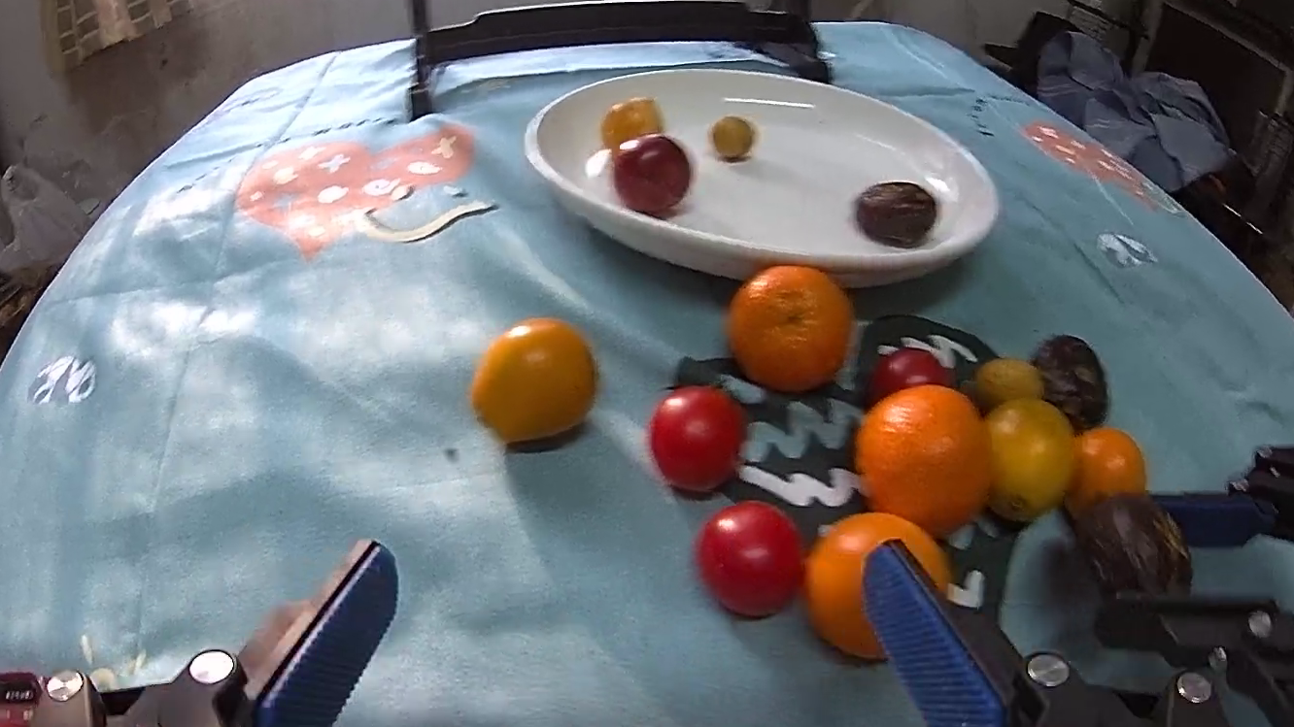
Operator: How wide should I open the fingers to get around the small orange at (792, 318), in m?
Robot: 0.044 m
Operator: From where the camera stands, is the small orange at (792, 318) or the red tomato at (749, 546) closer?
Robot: The red tomato
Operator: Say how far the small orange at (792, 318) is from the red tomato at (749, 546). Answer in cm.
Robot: 8.2 cm
